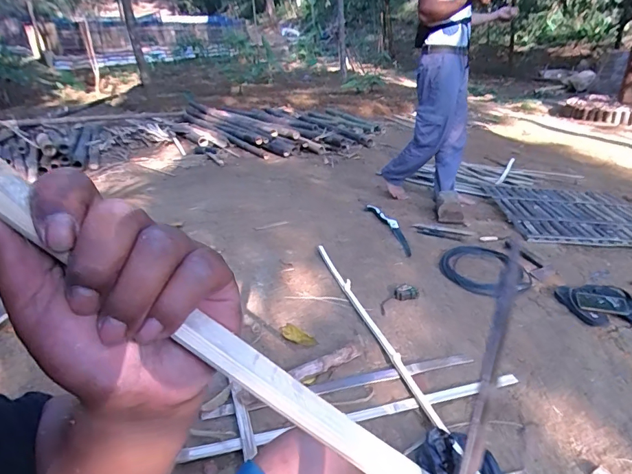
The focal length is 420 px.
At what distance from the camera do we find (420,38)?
2.112 meters

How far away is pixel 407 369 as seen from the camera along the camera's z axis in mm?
1215

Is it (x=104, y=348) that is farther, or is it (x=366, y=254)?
(x=366, y=254)

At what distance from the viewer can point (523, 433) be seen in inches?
39.56

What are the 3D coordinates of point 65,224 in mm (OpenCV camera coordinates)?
(-104, -5, 186)

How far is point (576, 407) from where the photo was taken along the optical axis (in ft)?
3.495

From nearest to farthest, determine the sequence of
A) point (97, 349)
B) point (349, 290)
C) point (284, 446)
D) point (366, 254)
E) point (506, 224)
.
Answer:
1. point (97, 349)
2. point (284, 446)
3. point (349, 290)
4. point (366, 254)
5. point (506, 224)

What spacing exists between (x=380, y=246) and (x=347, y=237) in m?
0.183

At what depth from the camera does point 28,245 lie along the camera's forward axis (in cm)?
19.2

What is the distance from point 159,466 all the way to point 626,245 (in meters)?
2.371

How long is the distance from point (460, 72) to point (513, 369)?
1.589 meters

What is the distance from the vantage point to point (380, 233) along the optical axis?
208.0 cm

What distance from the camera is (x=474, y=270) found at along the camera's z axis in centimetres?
172.5

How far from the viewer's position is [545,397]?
110.7 centimetres

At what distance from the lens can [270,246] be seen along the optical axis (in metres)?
2.026

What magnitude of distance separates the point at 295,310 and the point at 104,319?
4.464 ft

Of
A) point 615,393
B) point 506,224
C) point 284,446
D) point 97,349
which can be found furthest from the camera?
point 506,224

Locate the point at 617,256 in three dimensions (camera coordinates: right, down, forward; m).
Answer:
(1.447, 0.094, 1.878)

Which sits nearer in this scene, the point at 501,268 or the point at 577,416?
the point at 577,416

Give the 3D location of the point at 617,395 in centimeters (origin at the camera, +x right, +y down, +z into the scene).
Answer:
(83.7, 43.9, 108.6)

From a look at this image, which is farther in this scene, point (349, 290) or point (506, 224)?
point (506, 224)

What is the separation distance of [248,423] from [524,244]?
59.93 inches

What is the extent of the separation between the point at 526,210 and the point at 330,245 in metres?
1.227
